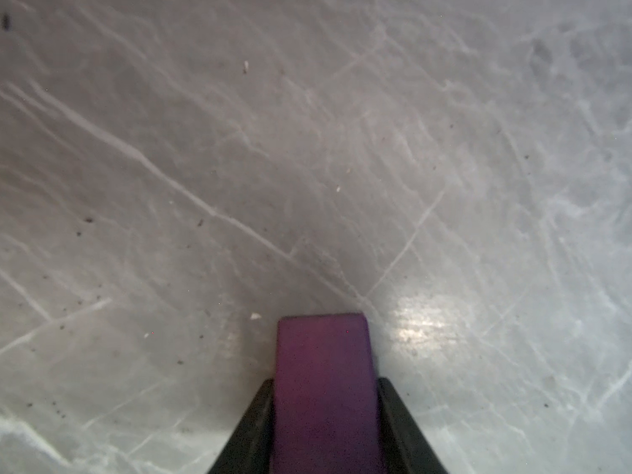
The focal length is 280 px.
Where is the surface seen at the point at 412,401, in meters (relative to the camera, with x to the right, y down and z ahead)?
(0.034, 0.055, 0.100)

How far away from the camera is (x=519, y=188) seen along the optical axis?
8.5 cm

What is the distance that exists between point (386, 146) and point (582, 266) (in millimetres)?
75

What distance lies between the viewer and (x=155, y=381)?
0.10 m

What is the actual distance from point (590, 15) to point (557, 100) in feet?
0.07

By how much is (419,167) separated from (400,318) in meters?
0.05

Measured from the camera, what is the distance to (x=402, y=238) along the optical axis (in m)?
0.09

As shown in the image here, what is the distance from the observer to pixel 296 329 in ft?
0.30

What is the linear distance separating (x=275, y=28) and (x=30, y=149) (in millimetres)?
77

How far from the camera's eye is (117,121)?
0.272 feet

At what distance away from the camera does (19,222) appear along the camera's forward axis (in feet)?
0.29

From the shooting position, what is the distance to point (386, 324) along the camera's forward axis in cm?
9.5

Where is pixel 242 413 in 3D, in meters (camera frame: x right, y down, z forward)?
(-0.025, 0.058, 0.102)

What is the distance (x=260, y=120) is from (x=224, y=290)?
0.05 m

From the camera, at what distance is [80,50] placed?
3.13 inches

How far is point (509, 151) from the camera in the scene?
8.3 cm

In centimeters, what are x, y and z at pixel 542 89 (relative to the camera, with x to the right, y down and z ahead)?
(6.6, -4.0, 8.0)
